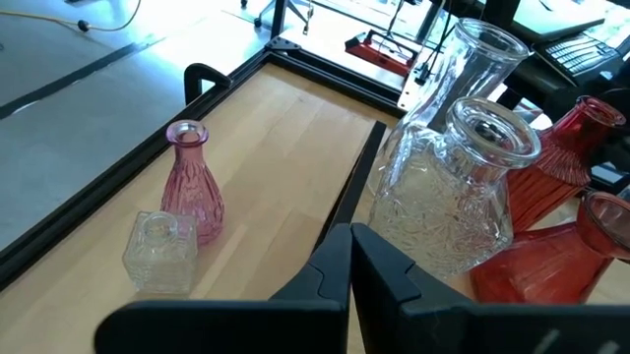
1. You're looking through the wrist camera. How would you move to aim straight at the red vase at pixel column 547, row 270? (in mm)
right by 134, then down by 66
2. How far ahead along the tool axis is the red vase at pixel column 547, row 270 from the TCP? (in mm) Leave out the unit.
71
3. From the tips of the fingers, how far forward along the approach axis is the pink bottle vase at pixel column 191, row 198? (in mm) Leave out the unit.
196
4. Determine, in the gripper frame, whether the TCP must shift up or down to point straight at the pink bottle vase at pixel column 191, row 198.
down
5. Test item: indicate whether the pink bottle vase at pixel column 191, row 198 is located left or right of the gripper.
left
